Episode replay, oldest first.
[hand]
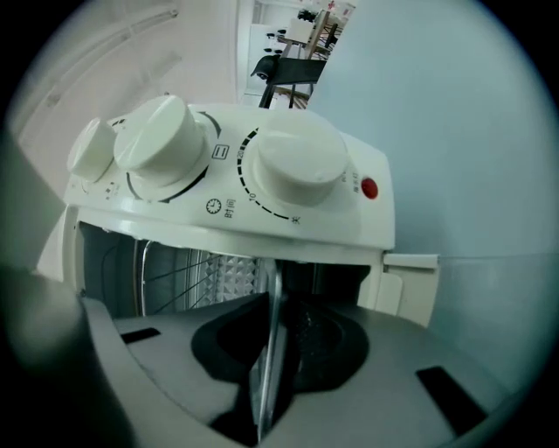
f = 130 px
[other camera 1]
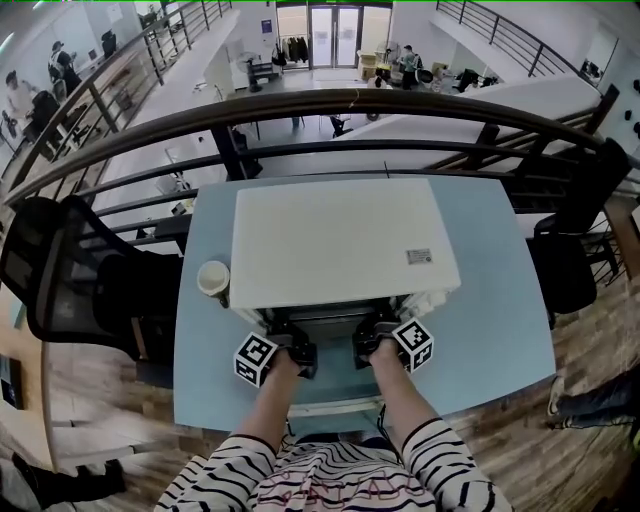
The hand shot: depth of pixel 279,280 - 9.4 cm
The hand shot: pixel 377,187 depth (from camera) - 7.0 cm
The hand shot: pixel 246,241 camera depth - 5.7 cm
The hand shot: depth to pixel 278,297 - 9.3 cm
